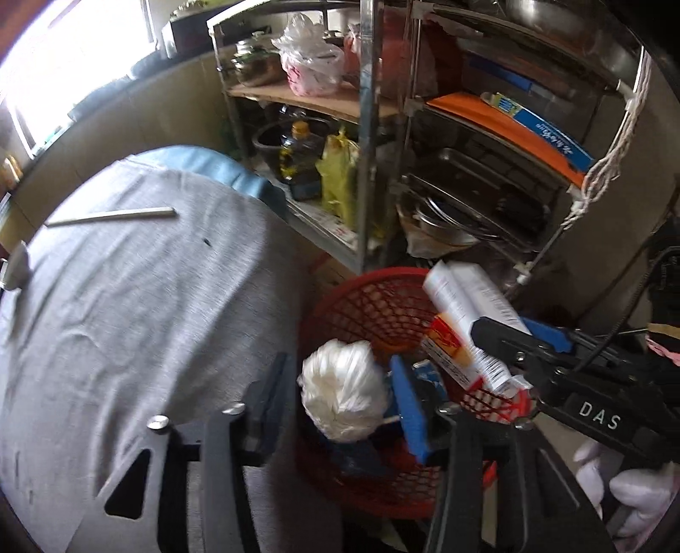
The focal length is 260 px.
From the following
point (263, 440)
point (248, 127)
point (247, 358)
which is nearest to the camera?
point (263, 440)

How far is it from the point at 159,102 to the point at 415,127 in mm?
1256

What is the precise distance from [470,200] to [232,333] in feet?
1.623

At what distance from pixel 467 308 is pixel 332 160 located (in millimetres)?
568

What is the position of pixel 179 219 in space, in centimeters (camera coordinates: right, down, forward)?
(-18.0, -8.2, 24.6)

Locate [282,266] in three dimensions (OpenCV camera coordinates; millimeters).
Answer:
(-45, -20, 202)

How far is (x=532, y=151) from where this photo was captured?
0.255m

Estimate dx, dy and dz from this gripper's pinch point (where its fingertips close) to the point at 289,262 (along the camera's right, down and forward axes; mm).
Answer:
(-41, -59, 78)

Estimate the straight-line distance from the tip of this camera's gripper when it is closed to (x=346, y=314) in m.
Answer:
0.146

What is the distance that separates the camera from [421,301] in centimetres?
28.6

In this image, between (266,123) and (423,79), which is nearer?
(423,79)

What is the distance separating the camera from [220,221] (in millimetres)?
222

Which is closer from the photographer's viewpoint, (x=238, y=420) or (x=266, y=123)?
(x=238, y=420)

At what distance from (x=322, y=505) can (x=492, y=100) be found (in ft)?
2.098

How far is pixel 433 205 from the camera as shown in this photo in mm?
462

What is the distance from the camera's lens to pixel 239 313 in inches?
6.97

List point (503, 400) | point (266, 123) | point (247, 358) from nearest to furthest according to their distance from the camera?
point (247, 358)
point (503, 400)
point (266, 123)

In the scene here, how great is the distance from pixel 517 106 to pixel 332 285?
47.4 cm

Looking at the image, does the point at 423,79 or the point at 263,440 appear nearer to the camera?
the point at 263,440

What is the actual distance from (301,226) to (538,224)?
777 mm

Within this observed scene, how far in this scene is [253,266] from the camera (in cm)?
19.4

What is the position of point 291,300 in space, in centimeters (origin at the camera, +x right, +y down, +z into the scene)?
(-3.6, 0.6, 19.5)

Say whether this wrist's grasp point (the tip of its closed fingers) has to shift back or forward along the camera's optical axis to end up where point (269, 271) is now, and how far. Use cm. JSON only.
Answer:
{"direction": "forward", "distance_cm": 6.4}

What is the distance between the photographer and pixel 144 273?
0.210 m

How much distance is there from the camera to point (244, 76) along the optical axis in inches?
22.24

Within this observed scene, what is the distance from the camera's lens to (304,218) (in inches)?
32.73

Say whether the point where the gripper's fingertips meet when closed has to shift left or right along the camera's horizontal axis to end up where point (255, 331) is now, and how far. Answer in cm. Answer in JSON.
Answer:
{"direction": "left", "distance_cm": 5.8}
